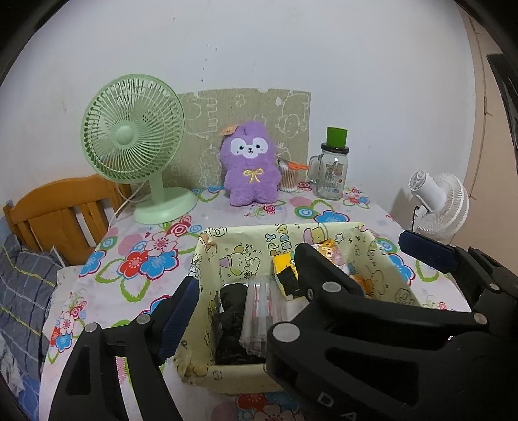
Does the green desk fan appear to the left or to the right of the green lid in the frame?
(A) left
(B) right
A
In the picture, is the green desk fan further left or further right than the purple plush toy?
(A) right
(B) left
B
Could you work out how the green desk fan at column 132, row 130 must move to reach the pale yellow fabric storage box at column 236, row 253, in terms of the camera's left/right, up/down and forward/back?
(A) 7.5 inches to the left, 7.6 inches up, 1.3 inches back
(B) 7.5 inches to the left, 7.6 inches down, 1.3 inches back
(C) 7.5 inches to the right, 7.6 inches up, 1.3 inches back
(D) 7.5 inches to the right, 7.6 inches down, 1.3 inches back
D
Would carrying the purple plush toy to the green desk fan move it farther from the camera or closer to the camera?
(A) farther
(B) closer
B
Considering the gripper fingers open to 2.6 inches, is the purple plush toy narrow enough to fit between them?
(A) No
(B) Yes
A
Toward the purple plush toy, does the pale yellow fabric storage box at column 236, row 253 need to move up or down in the image?
(A) up
(B) down
A
Vertical direction only, in the image: which way is the green lid from the pale yellow fabric storage box at column 236, row 253, up or down?
(A) up
(B) down
A
